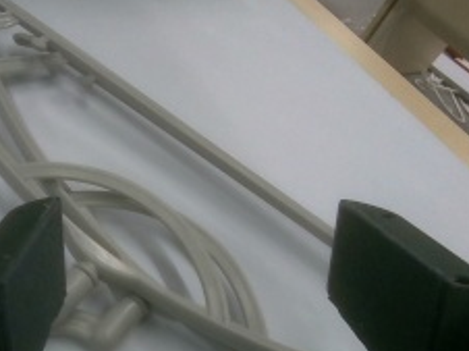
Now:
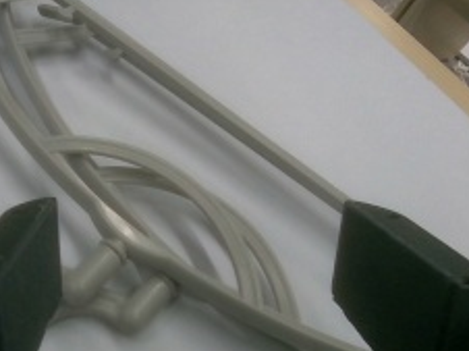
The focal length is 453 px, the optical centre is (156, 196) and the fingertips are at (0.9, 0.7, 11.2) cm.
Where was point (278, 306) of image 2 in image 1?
[246, 323]
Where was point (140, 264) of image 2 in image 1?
[112, 285]
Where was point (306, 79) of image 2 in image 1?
[273, 101]
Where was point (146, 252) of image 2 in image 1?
[117, 273]
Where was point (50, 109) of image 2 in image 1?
[26, 136]
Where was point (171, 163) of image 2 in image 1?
[140, 185]
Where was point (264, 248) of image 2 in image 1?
[232, 265]
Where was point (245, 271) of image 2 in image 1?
[213, 288]
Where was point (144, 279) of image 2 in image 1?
[117, 299]
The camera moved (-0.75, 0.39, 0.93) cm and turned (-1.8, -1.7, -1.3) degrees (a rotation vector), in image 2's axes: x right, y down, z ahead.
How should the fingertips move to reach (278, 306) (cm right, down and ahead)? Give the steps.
In image 1: (246, 323)
Lens distortion: small
Without the rotation = (246, 323) rotated by (1.8, 1.7, 1.3) degrees = (256, 311)
Shift in x = 256 - 278 = -22 px
Pixels from centre = 256 - 156 = 100 px
Depth = (focal length * move right - pixels from centre * move ahead) / shift = (453 * (-0.75) - 100 * 0.93) / (-22) = (-339.75 - 93) / (-22) = -432.75 / (-22) = 19.7 cm
Right of the camera = (x - centre x) * depth / focal length = (278 - 156) * 19.7 / 453 = 5.3 cm
Down from the camera = (y - centre y) * depth / focal length = (306 - 196) * 19.7 / 453 = 4.8 cm
From the fingertips = (right, down, depth) - fingertips = (5.3, 4.8, 19.7) - (0.9, 0.7, 11.2) = (4.4, 4.1, 8.5) cm
Between the fingers? no
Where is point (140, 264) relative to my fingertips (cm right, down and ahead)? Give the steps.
In image 1: (112, 285)
Lens distortion: small
Without the rotation = (112, 285) rotated by (1.8, 1.7, 1.3) degrees = (124, 269)
Shift in x = 124 - 140 = -16 px
Pixels from centre = 124 - 156 = -32 px
Depth = (focal length * move right - pixels from centre * move ahead) / shift = (453 * (-0.75) - (-32) * 0.93) / (-16) = (-339.75 - (-29.76)) / (-16) = -309.99 / (-16) = 19.4 cm
Right of the camera = (x - centre x) * depth / focal length = (140 - 156) * 19.4 / 453 = -0.7 cm
Down from the camera = (y - centre y) * depth / focal length = (264 - 196) * 19.4 / 453 = 2.9 cm
From the fingertips = (right, down, depth) - fingertips = (-0.7, 2.9, 19.4) - (0.9, 0.7, 11.2) = (-1.6, 2.2, 8.2) cm
Between the fingers? no
